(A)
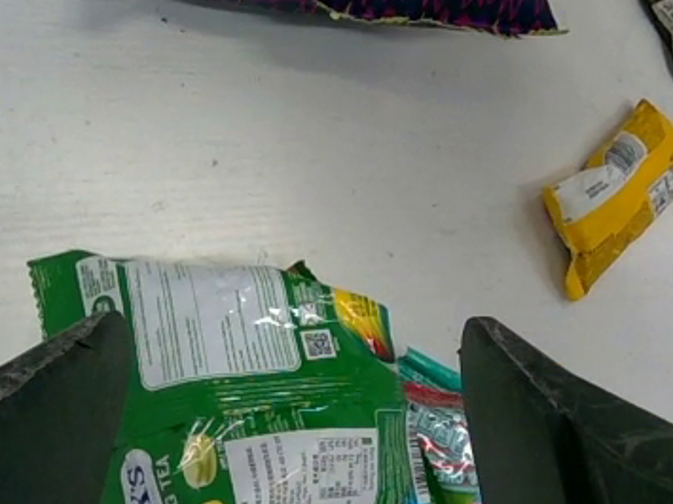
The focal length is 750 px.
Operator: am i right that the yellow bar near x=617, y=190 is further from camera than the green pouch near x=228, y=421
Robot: Yes.
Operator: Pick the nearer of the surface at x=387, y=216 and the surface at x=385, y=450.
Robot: The surface at x=385, y=450.
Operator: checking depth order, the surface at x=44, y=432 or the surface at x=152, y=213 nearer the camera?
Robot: The surface at x=44, y=432.
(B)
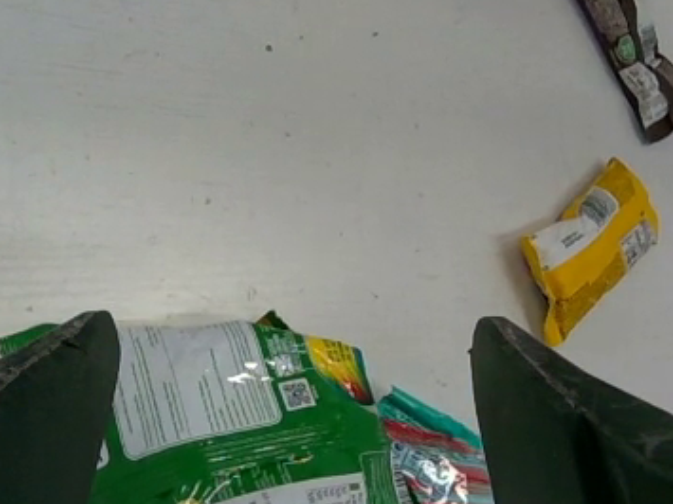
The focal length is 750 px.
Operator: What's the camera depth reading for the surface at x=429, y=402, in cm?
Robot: 37 centimeters.
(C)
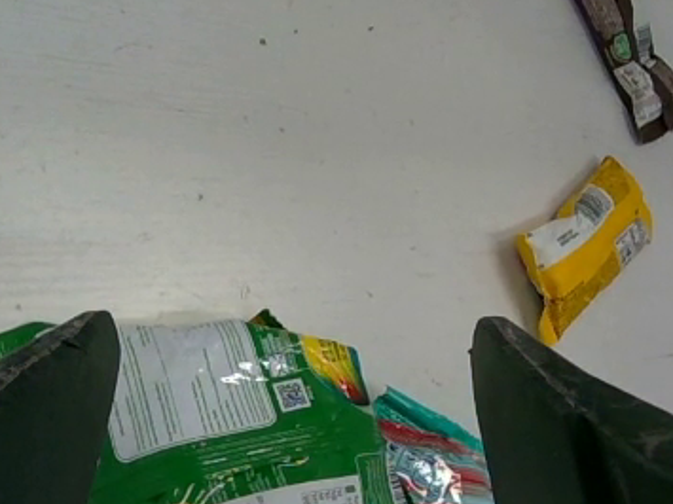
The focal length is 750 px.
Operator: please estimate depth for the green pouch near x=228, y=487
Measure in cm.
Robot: 25 centimeters.
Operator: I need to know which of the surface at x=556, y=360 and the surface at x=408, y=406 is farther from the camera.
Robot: The surface at x=408, y=406.
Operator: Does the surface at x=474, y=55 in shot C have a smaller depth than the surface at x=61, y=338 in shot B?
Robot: No.
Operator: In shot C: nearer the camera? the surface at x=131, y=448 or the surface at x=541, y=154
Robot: The surface at x=131, y=448.
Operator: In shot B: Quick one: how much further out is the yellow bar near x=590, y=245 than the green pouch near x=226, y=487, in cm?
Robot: 17 centimeters.
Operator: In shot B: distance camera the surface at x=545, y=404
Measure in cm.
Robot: 10 centimeters.
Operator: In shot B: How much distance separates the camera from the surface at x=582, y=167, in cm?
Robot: 47 centimeters.
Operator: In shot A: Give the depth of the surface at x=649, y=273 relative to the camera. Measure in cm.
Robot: 44 centimeters.
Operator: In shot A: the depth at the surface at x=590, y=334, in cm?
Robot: 41 centimeters.
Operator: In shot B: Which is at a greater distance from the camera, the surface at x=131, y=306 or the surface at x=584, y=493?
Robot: The surface at x=131, y=306.
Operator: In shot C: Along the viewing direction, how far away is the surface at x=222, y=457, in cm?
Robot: 25 centimeters.
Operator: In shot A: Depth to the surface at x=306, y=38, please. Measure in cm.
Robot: 35 centimeters.
